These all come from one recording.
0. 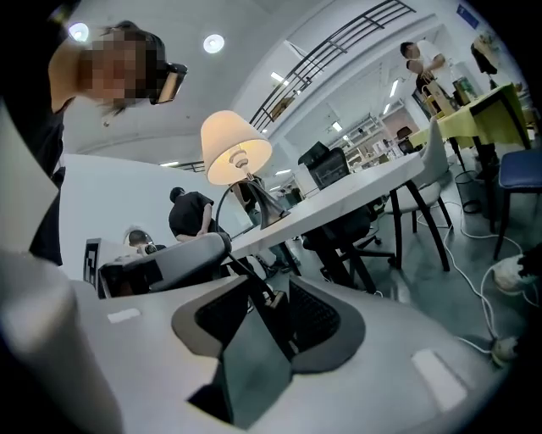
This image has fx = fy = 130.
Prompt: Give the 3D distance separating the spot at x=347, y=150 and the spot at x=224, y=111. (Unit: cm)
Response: 302

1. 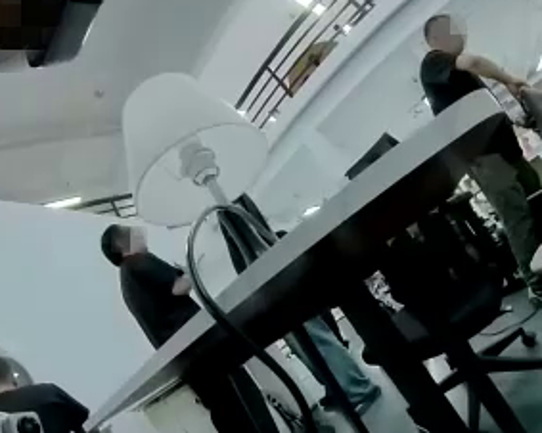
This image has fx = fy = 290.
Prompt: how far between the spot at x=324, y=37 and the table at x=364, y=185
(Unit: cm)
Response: 413

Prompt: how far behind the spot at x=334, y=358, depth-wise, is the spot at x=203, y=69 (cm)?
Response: 372

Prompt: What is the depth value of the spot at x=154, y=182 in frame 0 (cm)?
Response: 170

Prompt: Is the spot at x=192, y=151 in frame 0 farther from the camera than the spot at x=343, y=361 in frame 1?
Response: Yes.

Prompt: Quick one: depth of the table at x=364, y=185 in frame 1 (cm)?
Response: 15

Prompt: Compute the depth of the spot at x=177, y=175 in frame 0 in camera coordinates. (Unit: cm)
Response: 202

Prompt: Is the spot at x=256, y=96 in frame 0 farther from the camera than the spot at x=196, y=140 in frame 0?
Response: No.

